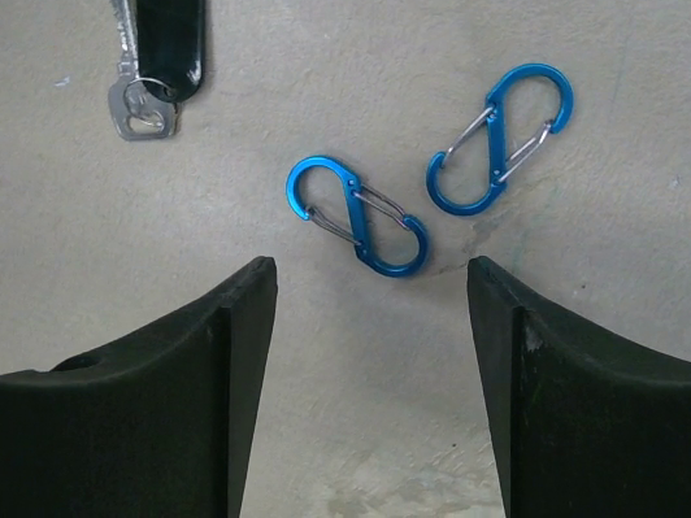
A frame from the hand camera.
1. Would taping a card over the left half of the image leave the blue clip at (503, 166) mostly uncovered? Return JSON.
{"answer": "yes"}
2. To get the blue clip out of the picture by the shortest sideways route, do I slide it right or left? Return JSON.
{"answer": "right"}
